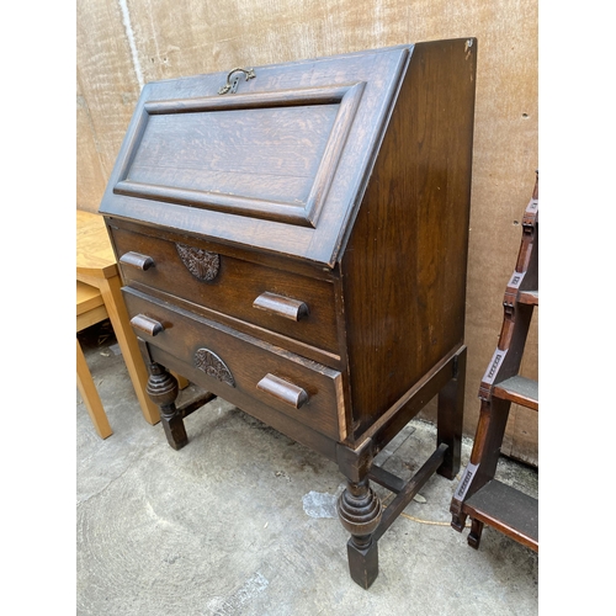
What distance is pixel (303, 217) from the camera at? Maybe 1.20 metres.
camera to the bureau side panel at (412, 235) distance pls The bureau side panel at (412, 235) sits about 1.33 metres away.
Depth reading at the slanted desk lid at (258, 153)? Estimated at 1.34 metres.
Next, the distance between the raised panel on fall front at (242, 153) and the bureau side panel at (412, 235). It comes to 0.38 metres.
Pixel (482, 203) vs pixel (293, 160), which is nearer the lens? Looks like pixel (293, 160).
